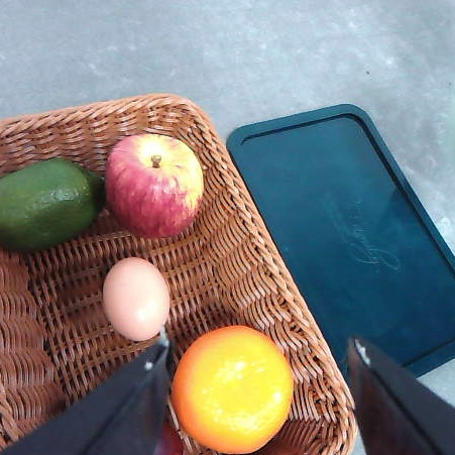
Operator: Of the green avocado or the red apple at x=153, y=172, which would a right-moving sweep hit last? Return JSON.
Robot: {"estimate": "the red apple"}
Operator: If the arm must approach the green avocado from the side without crossing over the egg at x=135, y=288 in the image, should it come from the left or right? Return JSON.
Robot: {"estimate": "left"}
